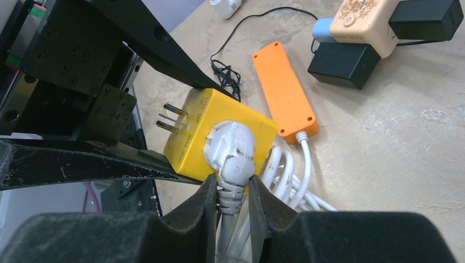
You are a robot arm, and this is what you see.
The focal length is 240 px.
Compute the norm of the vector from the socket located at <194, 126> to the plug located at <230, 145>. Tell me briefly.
Straight line: 0.029 m.

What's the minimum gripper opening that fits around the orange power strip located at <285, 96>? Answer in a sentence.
That'd be about 0.051 m.

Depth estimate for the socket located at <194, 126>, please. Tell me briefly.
Close to 0.153 m.

